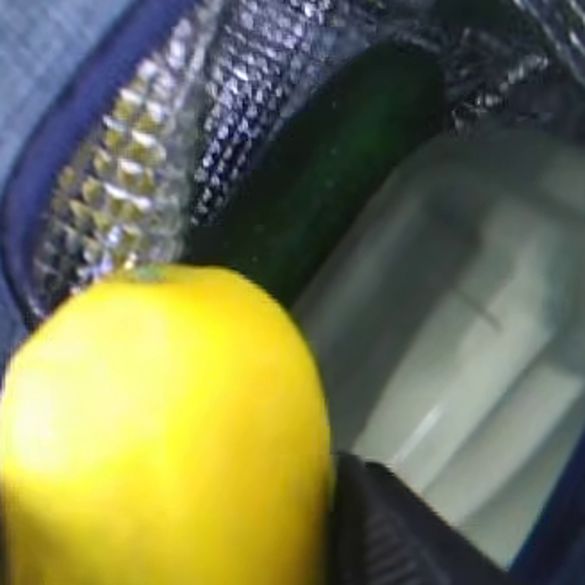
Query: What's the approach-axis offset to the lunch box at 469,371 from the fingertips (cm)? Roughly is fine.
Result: 5
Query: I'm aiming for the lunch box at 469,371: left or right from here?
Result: right
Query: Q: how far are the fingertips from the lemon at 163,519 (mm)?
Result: 21
